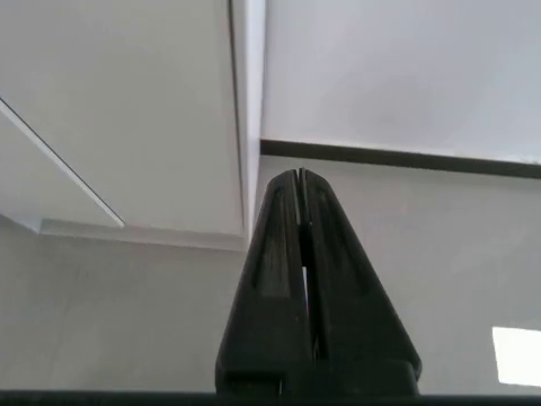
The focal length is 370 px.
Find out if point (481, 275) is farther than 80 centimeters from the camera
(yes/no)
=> yes
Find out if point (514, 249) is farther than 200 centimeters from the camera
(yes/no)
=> no
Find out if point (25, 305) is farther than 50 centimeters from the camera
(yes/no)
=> yes
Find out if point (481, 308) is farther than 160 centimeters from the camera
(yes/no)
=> no
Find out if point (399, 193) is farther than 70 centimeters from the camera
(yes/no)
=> yes
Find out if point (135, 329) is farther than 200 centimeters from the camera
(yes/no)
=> no
